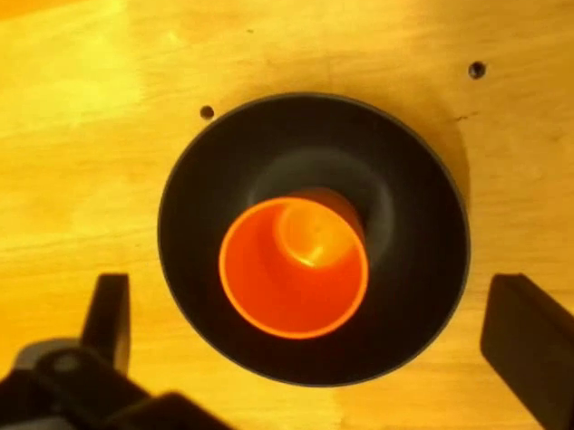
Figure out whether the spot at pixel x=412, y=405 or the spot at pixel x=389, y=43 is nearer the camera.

the spot at pixel x=389, y=43

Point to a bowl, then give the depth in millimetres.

x=416, y=289, 409 mm

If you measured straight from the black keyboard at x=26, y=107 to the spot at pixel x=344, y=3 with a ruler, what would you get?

not visible

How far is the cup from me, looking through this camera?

about 399 mm

